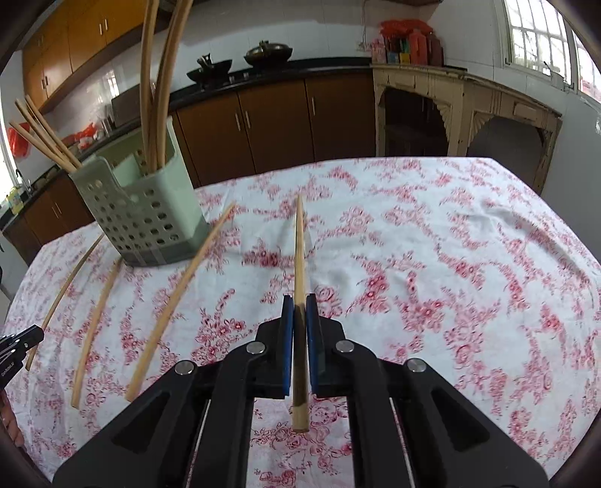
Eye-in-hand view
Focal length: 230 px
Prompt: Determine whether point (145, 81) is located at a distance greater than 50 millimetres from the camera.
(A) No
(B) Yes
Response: (B)

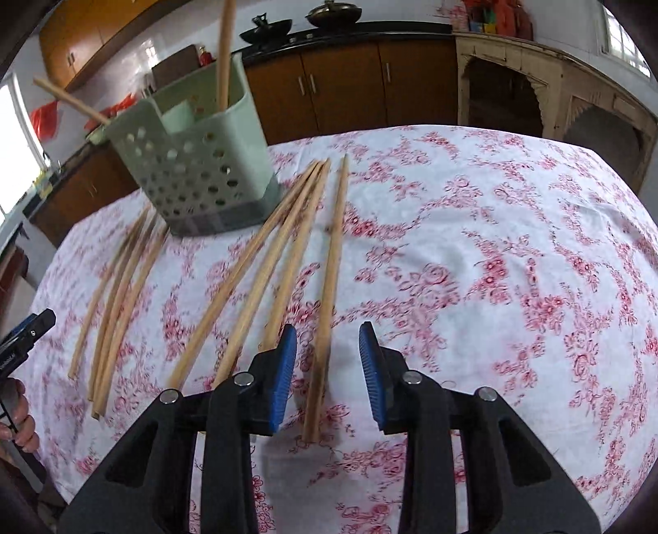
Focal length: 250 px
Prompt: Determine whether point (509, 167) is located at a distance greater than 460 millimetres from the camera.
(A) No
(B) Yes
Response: (A)

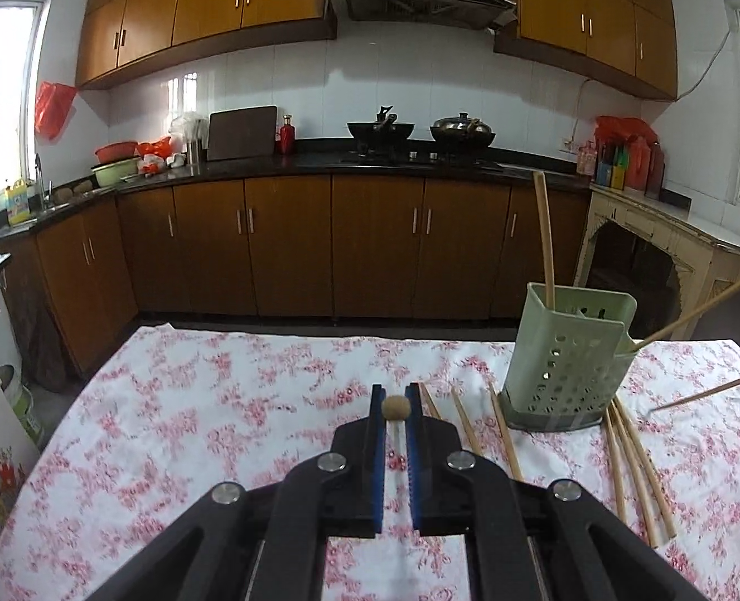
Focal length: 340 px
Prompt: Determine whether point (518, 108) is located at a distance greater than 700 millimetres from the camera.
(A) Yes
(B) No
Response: (A)

